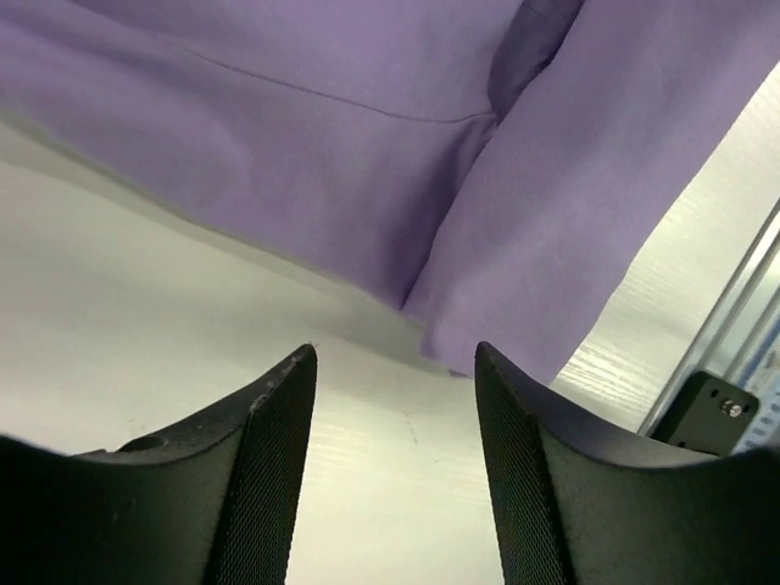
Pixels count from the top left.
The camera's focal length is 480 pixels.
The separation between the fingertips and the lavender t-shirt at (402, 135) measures 9.5 cm.
